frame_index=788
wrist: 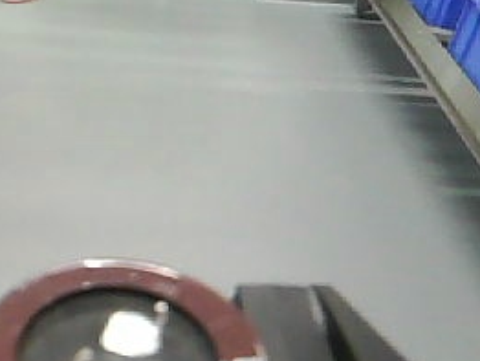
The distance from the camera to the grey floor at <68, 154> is 2.1 metres.
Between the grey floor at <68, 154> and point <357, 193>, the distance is 0.7 metres.
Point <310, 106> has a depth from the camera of 2.5 metres.
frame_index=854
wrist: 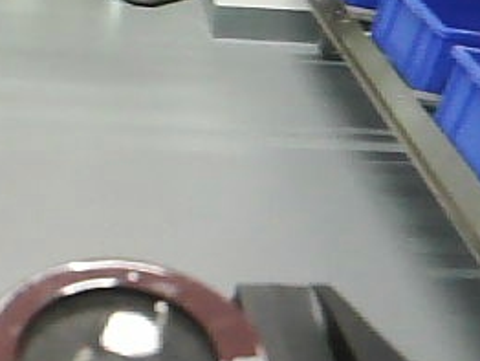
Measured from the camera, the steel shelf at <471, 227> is 1.6 metres away.
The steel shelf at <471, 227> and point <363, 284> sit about 0.4 metres from each other.
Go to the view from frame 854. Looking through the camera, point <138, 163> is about 2.1 metres away.
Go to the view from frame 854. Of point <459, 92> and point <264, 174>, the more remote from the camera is point <264, 174>.
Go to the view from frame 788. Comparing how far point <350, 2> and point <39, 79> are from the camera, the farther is point <350, 2>.
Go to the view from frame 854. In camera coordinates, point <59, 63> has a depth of 2.5 metres.
